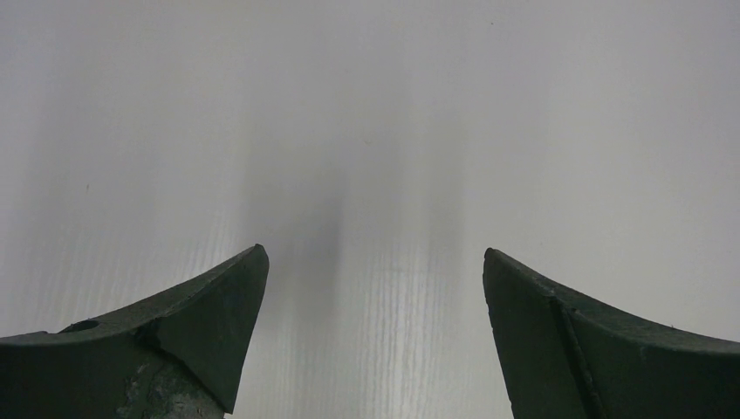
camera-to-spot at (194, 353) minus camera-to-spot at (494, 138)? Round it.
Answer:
-8 in
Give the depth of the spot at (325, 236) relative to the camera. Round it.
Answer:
10 in
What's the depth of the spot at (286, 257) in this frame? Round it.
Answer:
10 in
